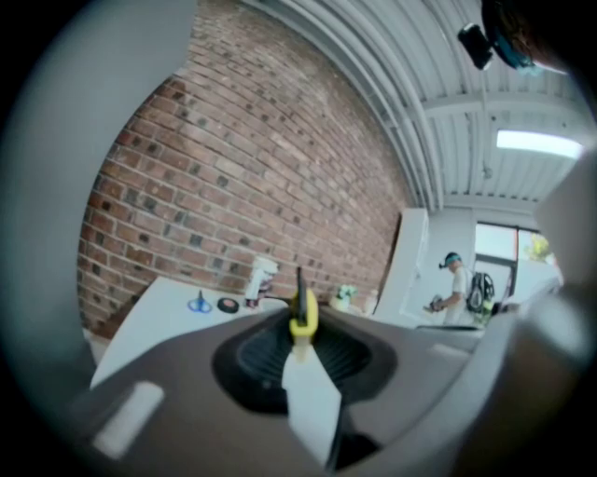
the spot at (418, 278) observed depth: 1.71 m.
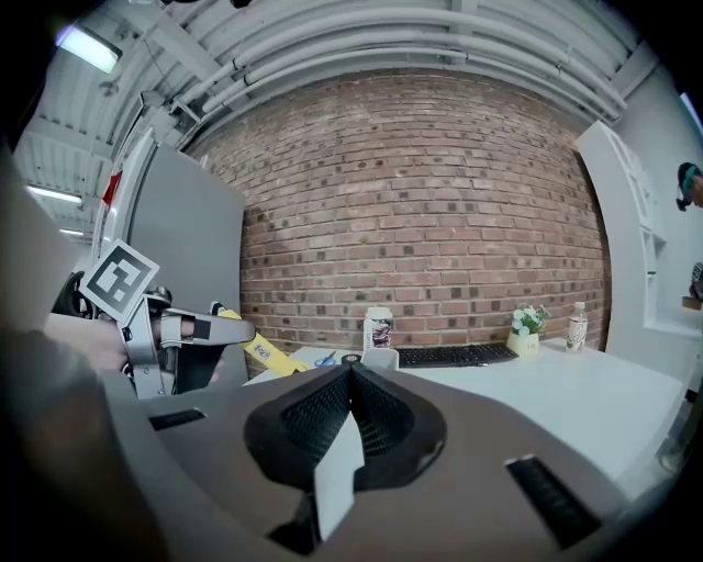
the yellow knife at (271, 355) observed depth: 0.20 m.
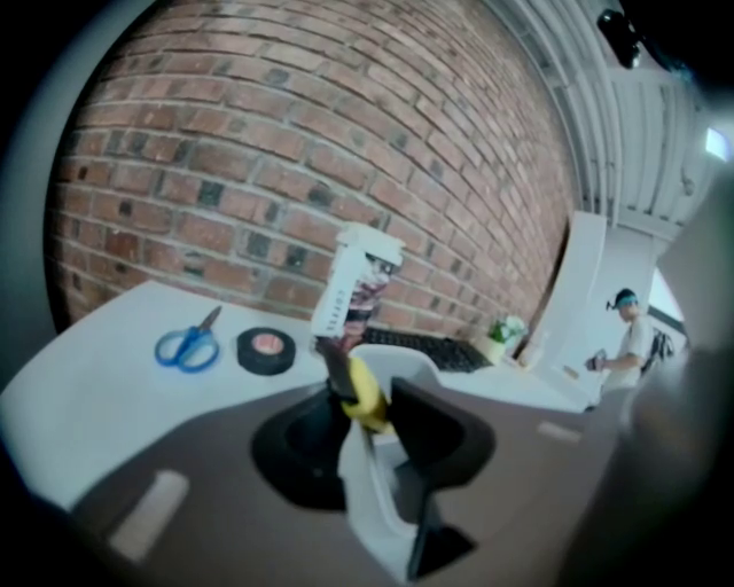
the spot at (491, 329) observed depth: 0.49 m.
